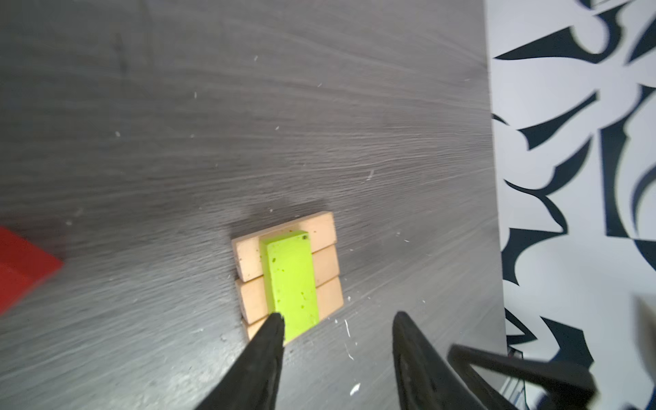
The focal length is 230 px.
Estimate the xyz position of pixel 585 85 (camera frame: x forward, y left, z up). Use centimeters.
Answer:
(37.4, -40.8, 16.7)

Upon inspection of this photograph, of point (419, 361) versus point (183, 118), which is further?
point (183, 118)

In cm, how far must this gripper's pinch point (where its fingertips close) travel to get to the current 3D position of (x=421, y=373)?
3.8

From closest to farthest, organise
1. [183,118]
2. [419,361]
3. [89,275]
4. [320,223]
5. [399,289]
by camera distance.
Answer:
1. [419,361]
2. [89,275]
3. [183,118]
4. [320,223]
5. [399,289]

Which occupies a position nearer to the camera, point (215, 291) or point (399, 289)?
point (215, 291)

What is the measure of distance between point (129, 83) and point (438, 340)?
38.5 centimetres

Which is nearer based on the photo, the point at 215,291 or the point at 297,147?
the point at 215,291

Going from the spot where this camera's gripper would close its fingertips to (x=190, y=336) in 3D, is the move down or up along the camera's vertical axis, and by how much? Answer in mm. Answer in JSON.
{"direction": "down", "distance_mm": 28}

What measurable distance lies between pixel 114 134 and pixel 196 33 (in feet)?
0.24

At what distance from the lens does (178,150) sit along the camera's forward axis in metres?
0.14

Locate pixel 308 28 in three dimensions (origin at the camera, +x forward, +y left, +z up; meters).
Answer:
(0.192, 0.023, 0.131)

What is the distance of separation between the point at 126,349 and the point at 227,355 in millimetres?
53

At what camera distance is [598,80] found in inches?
14.25

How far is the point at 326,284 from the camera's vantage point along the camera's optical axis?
0.18 m

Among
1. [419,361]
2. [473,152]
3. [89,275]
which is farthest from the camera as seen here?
[473,152]

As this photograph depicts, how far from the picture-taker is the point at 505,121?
0.46 meters

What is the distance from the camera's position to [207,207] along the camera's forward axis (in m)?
0.14

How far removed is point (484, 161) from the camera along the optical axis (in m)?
0.40

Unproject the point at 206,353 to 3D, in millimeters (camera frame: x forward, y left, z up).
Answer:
(142, 81, -92)

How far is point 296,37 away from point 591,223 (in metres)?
0.53

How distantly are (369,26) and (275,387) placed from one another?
0.918 feet

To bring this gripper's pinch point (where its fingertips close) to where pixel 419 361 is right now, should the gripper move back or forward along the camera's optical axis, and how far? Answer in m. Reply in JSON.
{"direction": "back", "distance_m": 0.027}

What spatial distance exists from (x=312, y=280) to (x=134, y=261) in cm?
10.0

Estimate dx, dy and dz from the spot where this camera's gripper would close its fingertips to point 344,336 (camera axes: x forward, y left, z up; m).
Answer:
(0.114, -0.008, -0.069)

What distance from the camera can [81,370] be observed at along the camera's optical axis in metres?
0.11

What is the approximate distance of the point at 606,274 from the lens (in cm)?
38.3

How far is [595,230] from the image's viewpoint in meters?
0.39
